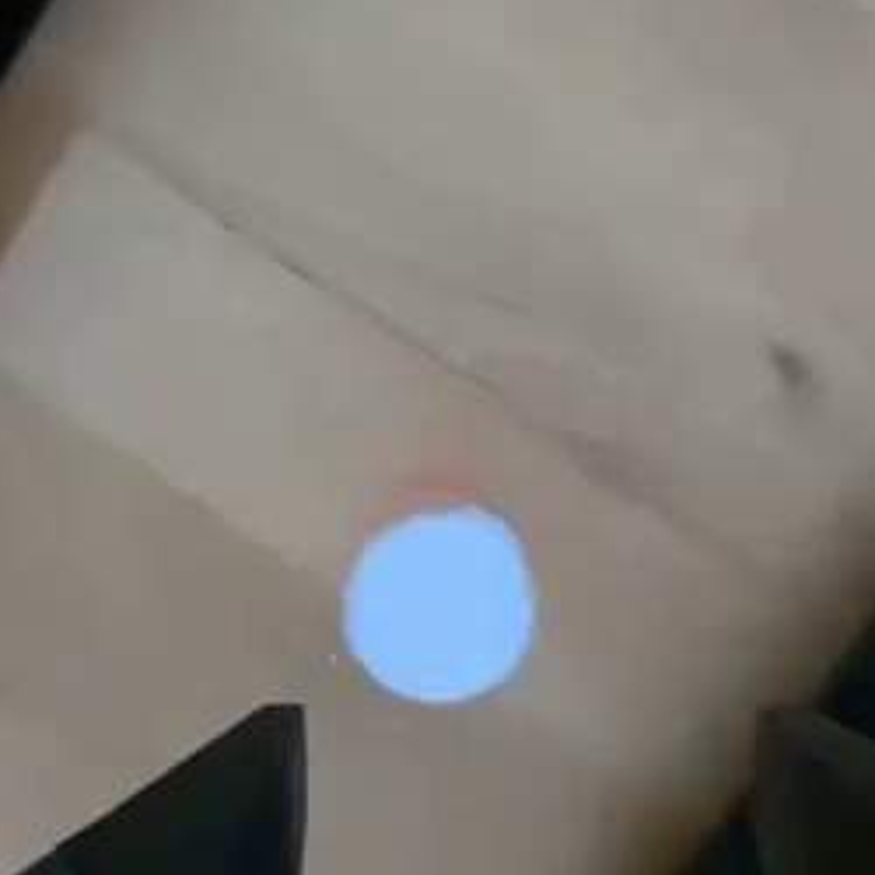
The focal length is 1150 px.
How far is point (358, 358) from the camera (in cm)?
21.3
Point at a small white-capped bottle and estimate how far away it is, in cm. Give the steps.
Position in the image: (446, 603)
Edge pixels: (372, 675), (516, 532)
Span in pixels = sqrt((516 - 372)^2 + (675 - 532)^2) = 203 px
Actual span ≈ 2.8 cm
Distance from the camera = focal length * actual span / span in pixels = 1150 * 2.8 / 203 = 15.9 cm
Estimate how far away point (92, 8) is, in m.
0.200
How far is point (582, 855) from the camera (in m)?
0.232
